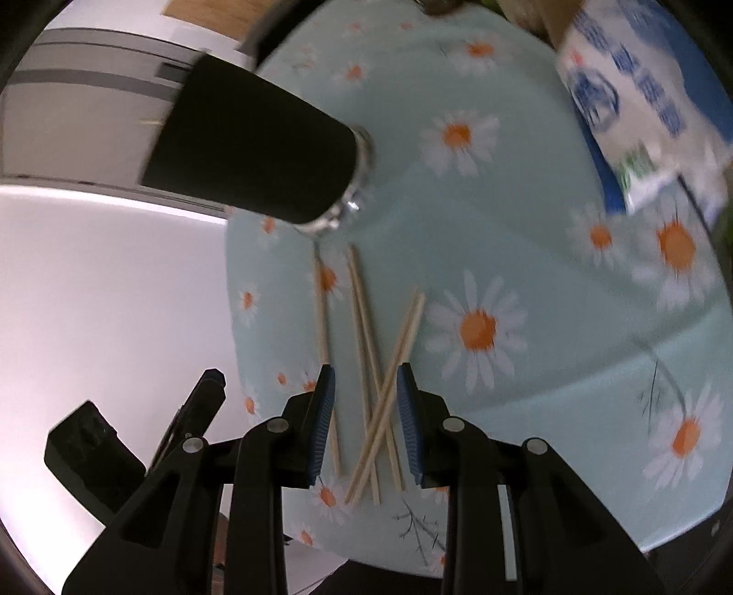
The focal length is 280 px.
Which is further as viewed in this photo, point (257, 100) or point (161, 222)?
point (161, 222)

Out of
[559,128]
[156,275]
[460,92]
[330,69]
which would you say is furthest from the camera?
[156,275]

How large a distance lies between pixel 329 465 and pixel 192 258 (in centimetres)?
156.1

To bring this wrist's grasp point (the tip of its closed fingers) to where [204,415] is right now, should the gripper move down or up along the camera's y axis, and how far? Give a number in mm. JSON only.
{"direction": "down", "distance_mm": 33}

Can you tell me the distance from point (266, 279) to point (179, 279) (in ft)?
4.377

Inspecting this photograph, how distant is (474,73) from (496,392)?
0.230m

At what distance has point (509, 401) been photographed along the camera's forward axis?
0.136m

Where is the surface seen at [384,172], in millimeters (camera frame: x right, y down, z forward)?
(16, -104, 206)

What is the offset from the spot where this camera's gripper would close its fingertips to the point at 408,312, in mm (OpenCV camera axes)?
(29, -31, 55)

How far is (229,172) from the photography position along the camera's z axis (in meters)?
0.155

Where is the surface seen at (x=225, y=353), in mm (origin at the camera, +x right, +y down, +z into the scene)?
(-745, 266, 1375)

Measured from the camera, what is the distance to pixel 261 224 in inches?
12.84

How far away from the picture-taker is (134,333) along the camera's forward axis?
1.008 meters

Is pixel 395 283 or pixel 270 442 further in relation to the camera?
pixel 395 283

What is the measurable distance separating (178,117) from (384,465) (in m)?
0.269

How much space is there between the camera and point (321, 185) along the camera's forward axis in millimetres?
201

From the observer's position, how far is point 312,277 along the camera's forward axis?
252mm

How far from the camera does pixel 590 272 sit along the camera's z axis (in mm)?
111

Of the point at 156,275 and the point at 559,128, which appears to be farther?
the point at 156,275

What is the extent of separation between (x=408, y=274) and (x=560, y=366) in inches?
4.41

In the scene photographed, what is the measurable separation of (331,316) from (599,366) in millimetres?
196

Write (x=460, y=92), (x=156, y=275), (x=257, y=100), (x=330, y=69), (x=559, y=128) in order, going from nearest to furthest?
(x=559, y=128)
(x=257, y=100)
(x=460, y=92)
(x=330, y=69)
(x=156, y=275)

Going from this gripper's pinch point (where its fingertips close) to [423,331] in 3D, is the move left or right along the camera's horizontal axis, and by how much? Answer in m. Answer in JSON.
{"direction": "right", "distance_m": 0.037}

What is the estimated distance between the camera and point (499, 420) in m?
0.138

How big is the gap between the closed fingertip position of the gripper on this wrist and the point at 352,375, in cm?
8.6

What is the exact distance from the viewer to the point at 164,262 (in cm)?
124.0

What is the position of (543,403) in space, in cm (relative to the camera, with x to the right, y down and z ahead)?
(9.7, 5.4, 12.3)
